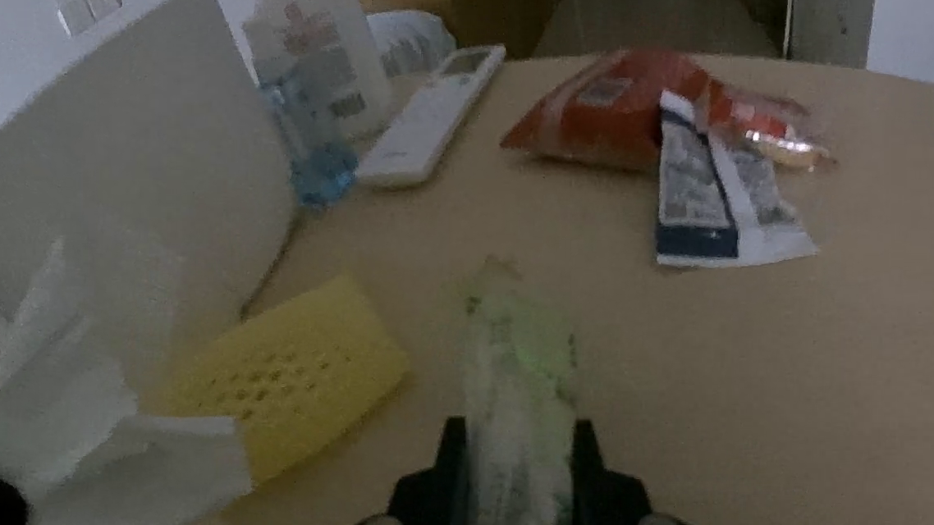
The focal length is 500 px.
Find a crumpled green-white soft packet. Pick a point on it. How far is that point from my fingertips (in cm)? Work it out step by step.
Where the fingertips would meet: pixel (521, 442), depth ≈ 12.9 cm
Crumpled green-white soft packet: pixel (517, 403), depth ≈ 10.9 cm
Ahead = object depth - fingertip depth = 10.9 - 12.9 = -2.0 cm
Right of the fingertips ≈ -0.1 cm
Down from the fingertips ≈ -1.5 cm
Total distance = √(ahead² + right² + down²) = √((-2.0)² + (-0.1)² + (-1.5)²) = 2.5 cm
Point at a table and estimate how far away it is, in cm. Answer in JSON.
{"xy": [886, 403], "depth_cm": 14.7}
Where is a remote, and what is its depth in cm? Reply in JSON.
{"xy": [435, 116], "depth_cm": 31.2}
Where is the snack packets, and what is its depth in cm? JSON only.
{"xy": [681, 132], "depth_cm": 24.3}
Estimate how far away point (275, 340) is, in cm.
18.2
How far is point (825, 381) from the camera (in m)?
0.159
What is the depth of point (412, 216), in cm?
26.6
